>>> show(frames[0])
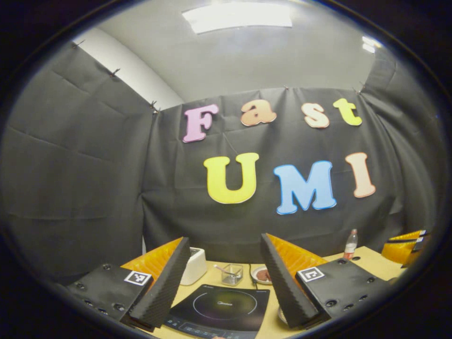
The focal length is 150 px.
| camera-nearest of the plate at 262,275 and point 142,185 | the plate at 262,275 |
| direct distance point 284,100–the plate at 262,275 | 131.9 centimetres |
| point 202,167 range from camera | 101.3 centimetres |
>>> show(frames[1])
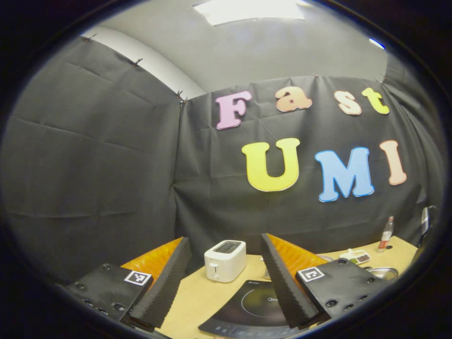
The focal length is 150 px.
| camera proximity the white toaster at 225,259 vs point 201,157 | the white toaster at 225,259 |
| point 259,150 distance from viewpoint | 92.9 centimetres |
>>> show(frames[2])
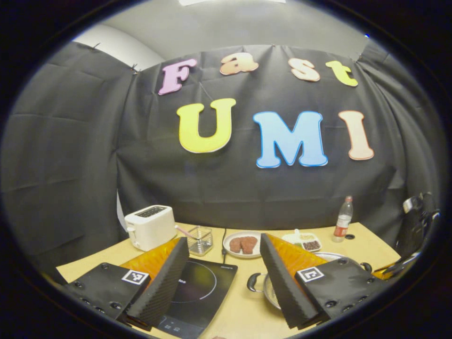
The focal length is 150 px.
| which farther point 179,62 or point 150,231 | point 179,62 |
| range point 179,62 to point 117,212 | 142.4 centimetres |
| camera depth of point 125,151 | 92.2 centimetres |
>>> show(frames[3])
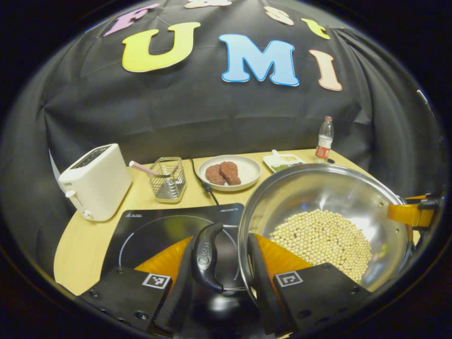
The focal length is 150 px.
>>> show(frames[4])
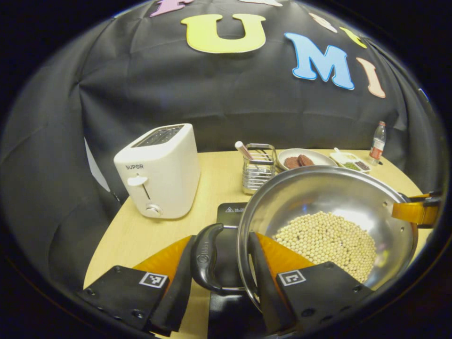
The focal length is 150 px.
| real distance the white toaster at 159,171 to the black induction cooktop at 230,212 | 14.9 centimetres |
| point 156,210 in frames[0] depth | 100.7 centimetres |
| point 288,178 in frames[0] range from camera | 84.6 centimetres |
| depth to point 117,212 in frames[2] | 86.4 centimetres |
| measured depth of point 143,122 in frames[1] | 88.5 centimetres |
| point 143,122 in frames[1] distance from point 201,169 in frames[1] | 56.3 centimetres |
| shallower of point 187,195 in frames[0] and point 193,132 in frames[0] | point 187,195 in frames[0] |
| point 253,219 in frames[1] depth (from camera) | 85.6 centimetres |
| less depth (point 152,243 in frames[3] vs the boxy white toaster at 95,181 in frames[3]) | point 152,243 in frames[3] |
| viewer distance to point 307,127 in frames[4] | 58.6 centimetres |
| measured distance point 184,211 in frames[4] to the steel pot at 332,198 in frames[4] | 30.2 centimetres |
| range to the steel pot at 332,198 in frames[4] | 22.3 centimetres |
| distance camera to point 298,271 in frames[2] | 6.7 centimetres |
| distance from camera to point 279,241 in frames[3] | 18.0 centimetres |
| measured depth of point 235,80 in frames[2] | 76.2 centimetres |
